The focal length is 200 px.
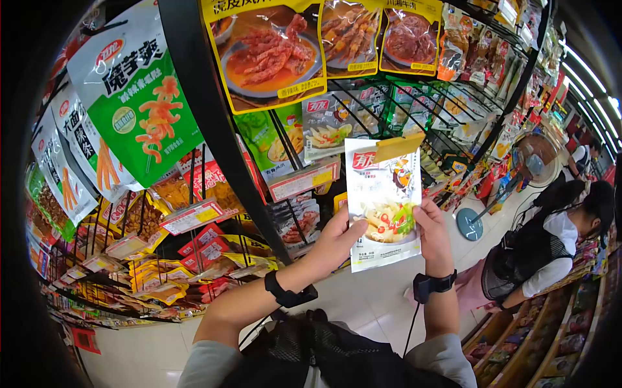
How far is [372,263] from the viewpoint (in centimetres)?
33.6

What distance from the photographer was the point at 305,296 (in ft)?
1.123

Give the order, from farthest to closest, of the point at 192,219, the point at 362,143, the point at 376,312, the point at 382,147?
the point at 376,312, the point at 362,143, the point at 382,147, the point at 192,219

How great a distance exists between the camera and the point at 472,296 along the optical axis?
36.92 inches

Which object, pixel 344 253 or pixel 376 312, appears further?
pixel 376 312

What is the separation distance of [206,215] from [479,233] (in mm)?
2594

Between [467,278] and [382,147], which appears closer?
[382,147]

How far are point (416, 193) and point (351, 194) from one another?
0.456ft

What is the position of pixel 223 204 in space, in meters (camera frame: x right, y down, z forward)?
(-0.263, 0.022, 0.462)

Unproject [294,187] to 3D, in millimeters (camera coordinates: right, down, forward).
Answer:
(-43, -11, 264)

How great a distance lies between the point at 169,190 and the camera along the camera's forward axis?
15.93 inches

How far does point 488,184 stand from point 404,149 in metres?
2.451

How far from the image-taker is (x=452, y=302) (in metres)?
0.326

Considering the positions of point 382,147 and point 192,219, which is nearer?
point 192,219

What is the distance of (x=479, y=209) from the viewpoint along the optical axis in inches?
75.07

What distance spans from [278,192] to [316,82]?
0.193 m

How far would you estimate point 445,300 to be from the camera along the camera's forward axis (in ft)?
1.086

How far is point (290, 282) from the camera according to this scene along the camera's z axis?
0.980 ft

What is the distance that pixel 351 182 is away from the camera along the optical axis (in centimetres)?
32.0

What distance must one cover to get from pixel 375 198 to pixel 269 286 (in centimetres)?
22.8

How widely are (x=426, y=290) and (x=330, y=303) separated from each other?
119.2 centimetres

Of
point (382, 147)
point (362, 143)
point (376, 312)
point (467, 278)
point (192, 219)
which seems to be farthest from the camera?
point (376, 312)

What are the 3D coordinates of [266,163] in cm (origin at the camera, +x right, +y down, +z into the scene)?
(-16.8, -8.9, 53.5)
